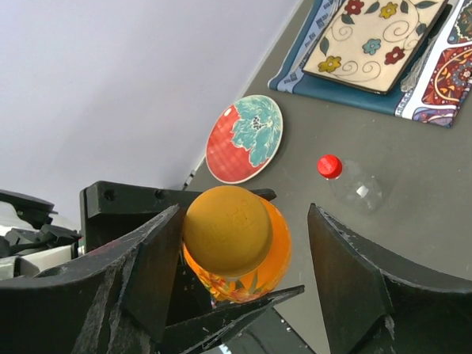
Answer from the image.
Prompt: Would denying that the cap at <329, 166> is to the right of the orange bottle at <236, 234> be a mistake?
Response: Yes.

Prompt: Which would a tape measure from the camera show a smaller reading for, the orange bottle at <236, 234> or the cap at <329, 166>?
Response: The orange bottle.

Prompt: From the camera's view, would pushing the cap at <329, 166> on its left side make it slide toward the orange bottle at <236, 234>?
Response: No.

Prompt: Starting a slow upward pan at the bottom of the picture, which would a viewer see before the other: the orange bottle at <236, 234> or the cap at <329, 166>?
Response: The orange bottle.

